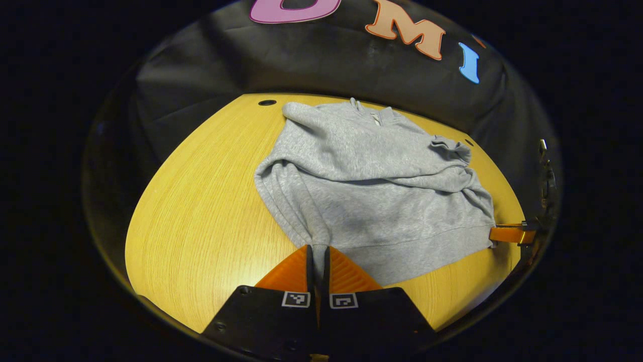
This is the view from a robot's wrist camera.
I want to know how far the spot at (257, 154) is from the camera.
Measured from the camera, the spot at (257, 154) is 23.1 cm away.
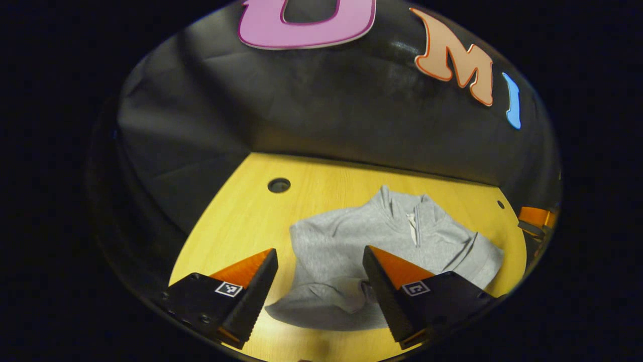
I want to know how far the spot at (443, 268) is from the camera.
Measured from the camera, the spot at (443, 268) is 17.5 cm away.
